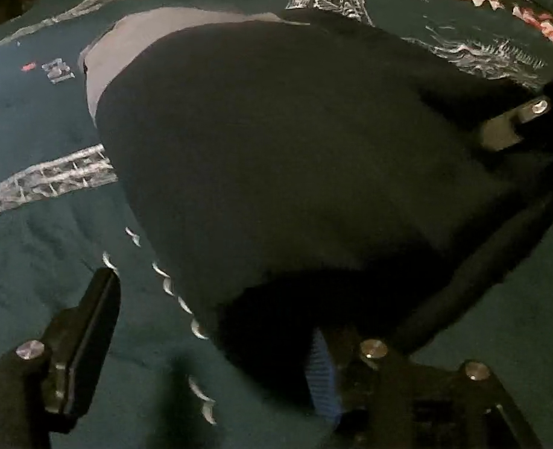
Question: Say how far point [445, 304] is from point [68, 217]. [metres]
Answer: around 0.210m

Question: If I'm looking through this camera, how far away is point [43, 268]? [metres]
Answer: around 0.175m

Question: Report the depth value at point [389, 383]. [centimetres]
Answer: around 7.5cm

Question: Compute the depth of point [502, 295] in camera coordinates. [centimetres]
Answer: around 15.7cm

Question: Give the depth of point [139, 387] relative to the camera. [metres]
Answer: around 0.138m

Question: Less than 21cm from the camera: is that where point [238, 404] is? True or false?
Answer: true

